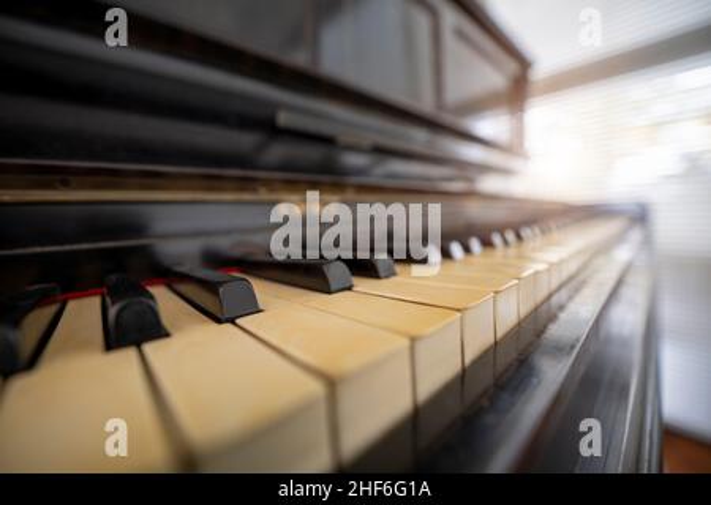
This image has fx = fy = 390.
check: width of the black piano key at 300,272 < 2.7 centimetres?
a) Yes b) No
a
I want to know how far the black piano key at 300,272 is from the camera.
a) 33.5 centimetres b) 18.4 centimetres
b
